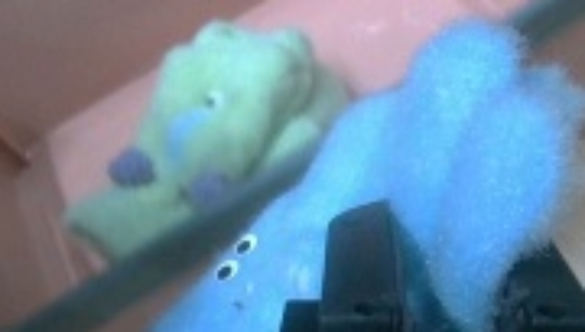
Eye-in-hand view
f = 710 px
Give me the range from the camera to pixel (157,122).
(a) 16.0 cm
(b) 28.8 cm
(b) 28.8 cm

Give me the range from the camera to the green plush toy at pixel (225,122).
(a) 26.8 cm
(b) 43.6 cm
(a) 26.8 cm

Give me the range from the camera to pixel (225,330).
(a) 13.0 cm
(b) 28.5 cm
(a) 13.0 cm

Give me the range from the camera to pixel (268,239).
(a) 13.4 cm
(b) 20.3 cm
(a) 13.4 cm

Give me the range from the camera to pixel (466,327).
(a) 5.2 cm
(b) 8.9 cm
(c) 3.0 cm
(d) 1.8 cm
(b) 8.9 cm

